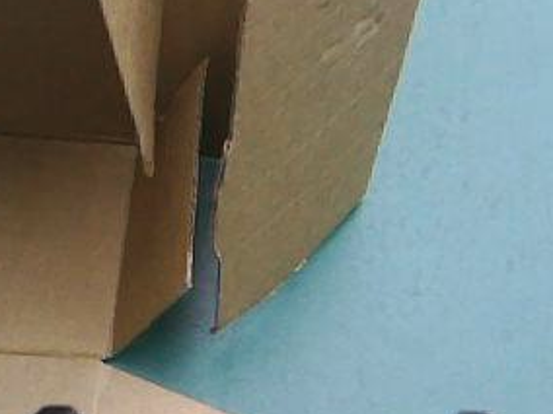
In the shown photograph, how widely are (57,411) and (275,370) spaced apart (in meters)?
0.28

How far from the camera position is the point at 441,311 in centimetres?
40.4

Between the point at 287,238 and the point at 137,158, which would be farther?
the point at 137,158

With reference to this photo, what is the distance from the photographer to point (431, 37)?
46.4 centimetres

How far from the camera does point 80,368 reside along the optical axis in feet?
1.24

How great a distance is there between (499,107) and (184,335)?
18.2 cm

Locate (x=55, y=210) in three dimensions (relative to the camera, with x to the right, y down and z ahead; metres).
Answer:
(-0.094, 0.002, 0.406)

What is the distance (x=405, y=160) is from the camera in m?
0.43

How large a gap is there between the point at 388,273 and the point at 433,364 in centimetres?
4.3

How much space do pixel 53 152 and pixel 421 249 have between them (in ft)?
0.54

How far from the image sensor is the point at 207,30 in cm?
37.8

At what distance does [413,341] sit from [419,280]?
2.7cm

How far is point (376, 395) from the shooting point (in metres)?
0.39

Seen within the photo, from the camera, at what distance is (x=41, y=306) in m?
0.39

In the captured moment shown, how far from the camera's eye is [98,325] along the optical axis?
38.7 cm

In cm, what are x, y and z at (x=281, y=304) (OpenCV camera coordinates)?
(0.2, 4.1, 39.9)

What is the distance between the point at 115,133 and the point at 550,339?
0.20 m

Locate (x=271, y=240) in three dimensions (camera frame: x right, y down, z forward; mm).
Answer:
(-2, 12, 352)

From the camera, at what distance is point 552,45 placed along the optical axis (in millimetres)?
468
